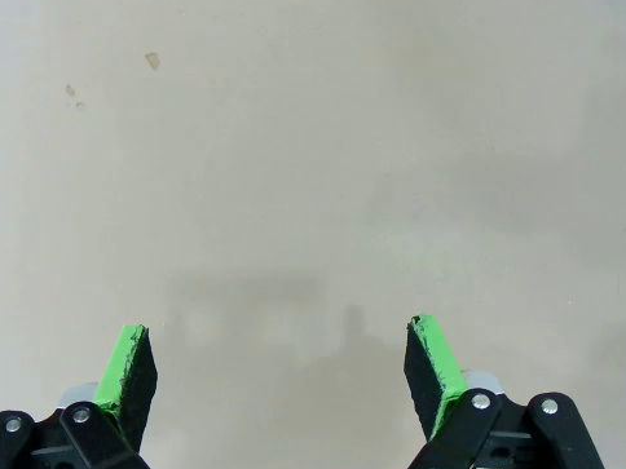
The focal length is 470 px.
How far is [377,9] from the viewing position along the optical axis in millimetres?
269

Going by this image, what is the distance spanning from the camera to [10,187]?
10.46 inches

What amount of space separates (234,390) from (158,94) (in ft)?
0.601

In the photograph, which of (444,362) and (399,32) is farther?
(399,32)

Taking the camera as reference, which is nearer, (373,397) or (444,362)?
(444,362)

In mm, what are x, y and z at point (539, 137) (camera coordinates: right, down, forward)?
(139, -58, 260)

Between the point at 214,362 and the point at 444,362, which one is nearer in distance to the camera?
the point at 444,362

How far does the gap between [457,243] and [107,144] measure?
0.217m

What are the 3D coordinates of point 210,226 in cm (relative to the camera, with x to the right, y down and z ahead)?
(-5.8, -0.4, 26.3)

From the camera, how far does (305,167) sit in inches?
10.39

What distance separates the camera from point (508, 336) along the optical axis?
0.833 ft

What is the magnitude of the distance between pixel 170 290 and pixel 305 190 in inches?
3.81

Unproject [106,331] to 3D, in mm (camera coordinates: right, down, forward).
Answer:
(-123, 59, 259)

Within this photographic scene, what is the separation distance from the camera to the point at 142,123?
10.56 inches

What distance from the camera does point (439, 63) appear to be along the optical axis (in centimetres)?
26.4

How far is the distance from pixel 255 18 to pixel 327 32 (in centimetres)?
4.7

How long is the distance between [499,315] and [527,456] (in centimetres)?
17.0

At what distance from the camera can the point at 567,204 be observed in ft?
0.846

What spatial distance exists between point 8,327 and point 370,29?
30.2 centimetres

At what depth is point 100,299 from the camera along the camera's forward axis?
260 millimetres

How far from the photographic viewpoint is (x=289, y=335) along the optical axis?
256mm
